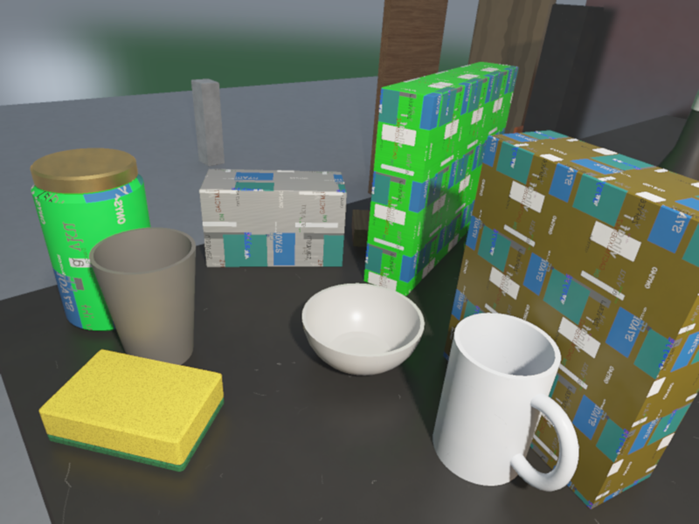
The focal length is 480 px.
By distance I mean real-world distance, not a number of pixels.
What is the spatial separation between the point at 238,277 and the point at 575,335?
1.179 ft

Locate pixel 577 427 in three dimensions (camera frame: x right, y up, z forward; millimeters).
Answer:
(150, -109, 318)

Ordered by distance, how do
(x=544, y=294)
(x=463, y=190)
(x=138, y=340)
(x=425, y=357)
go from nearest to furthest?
(x=544, y=294) → (x=138, y=340) → (x=425, y=357) → (x=463, y=190)

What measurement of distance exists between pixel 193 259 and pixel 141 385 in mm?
101

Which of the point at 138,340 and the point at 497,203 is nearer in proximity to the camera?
the point at 497,203

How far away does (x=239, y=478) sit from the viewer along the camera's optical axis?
32.6 centimetres

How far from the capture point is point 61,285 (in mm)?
425

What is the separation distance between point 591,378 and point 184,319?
30.2cm

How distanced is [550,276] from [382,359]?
0.461 feet

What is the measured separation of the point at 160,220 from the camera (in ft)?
7.38

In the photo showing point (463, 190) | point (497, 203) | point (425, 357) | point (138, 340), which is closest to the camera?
point (497, 203)

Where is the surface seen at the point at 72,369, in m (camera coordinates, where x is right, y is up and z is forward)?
(-0.231, -0.090, 0.404)

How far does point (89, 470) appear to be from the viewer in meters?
0.32

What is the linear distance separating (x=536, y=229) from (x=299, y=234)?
29.3 cm

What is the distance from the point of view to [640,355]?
26.9 cm

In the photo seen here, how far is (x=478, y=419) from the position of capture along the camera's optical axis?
308mm

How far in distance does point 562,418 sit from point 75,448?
32.2 centimetres

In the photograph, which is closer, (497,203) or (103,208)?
(497,203)

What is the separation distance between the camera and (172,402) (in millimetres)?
340

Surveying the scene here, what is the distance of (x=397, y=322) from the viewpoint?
456 mm

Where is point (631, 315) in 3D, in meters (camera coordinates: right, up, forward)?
(0.157, -0.030, 0.270)

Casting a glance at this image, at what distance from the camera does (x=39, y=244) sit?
78.34 inches

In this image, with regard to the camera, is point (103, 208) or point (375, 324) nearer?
point (103, 208)
